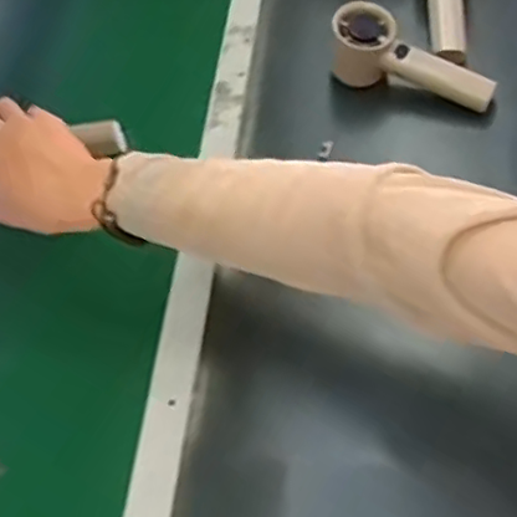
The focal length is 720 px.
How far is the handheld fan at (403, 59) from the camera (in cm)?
67.4
